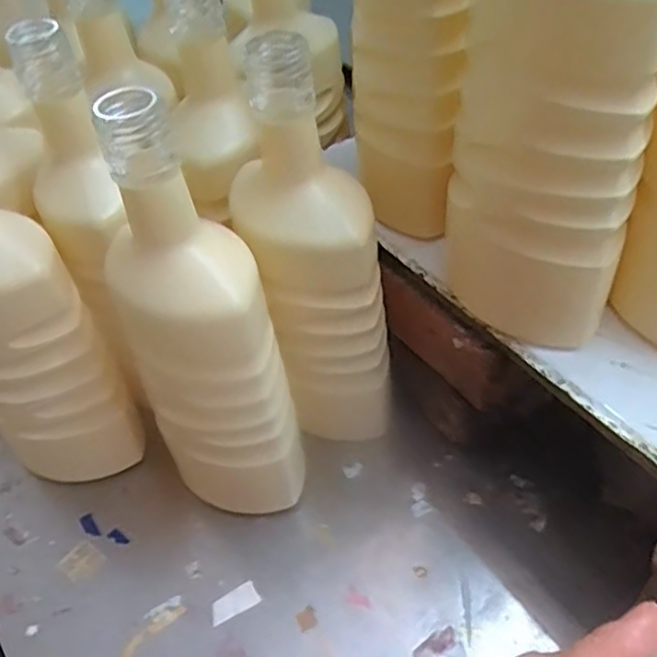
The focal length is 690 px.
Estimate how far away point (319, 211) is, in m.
0.363
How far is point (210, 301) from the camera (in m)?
0.329
